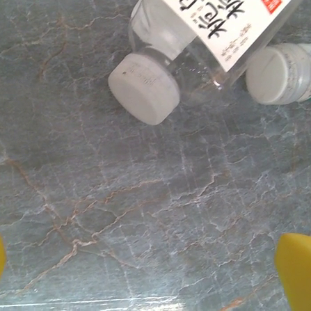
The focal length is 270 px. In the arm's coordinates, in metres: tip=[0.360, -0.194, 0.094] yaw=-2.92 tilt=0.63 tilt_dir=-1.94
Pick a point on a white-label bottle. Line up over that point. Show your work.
White-label bottle: at (229, 18)
Where the gripper would land: (91, 208)
Error right in the picture: about 0.065 m
Error up in the picture: about 0.107 m
Picture right, in the arm's axes = (cos(yaw), sin(yaw)) = (cos(-2.92), sin(-2.92)) = (-0.976, -0.220)
Picture up, in the arm's axes = (-sin(yaw), cos(yaw)) = (0.220, -0.976)
Move = error right * picture right + error up * picture up = 0.065 * (-0.976, -0.220) + 0.107 * (0.220, -0.976) = (-0.040, -0.119) m
New position = tip + move = (0.360, -0.194) + (-0.040, -0.119) = (0.320, -0.313) m
Length of the move = sqrt((-0.040)^2 + (-0.119)^2) = 0.126 m
Lined up before the move (within 0.02 m)? 0.126 >= 0.02, so no
